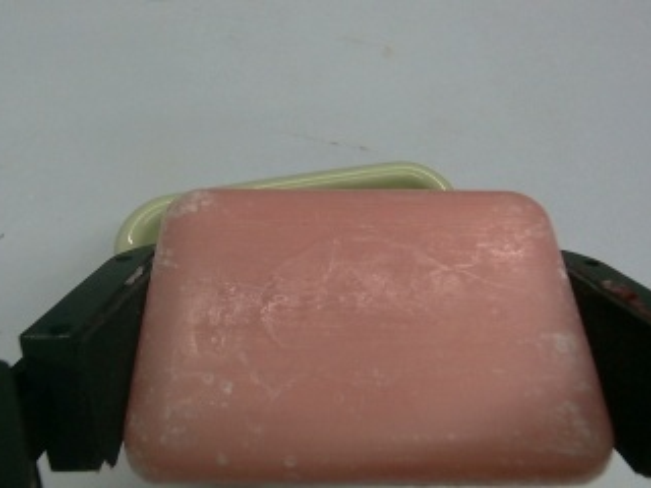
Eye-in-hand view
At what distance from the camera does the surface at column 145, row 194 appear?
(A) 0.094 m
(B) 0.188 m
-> B
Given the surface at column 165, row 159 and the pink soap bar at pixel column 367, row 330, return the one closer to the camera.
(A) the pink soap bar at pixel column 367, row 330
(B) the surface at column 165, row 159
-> A
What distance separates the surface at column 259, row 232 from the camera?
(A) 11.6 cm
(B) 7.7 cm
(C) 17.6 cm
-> B
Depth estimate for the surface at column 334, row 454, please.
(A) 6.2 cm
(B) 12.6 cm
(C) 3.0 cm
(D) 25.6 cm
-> A
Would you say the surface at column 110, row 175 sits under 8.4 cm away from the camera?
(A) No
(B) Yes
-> A
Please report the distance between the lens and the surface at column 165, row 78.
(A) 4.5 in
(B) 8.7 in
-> B
